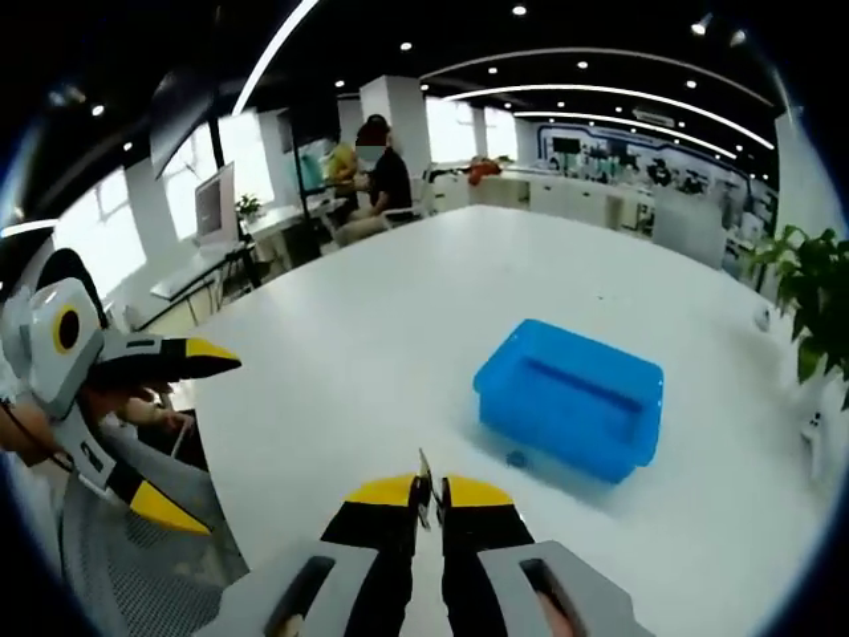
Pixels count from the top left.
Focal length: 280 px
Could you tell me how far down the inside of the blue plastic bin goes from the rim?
49 mm
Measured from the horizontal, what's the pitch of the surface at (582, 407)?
1°
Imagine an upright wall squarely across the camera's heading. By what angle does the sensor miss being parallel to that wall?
33°
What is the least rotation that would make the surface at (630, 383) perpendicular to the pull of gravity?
81°
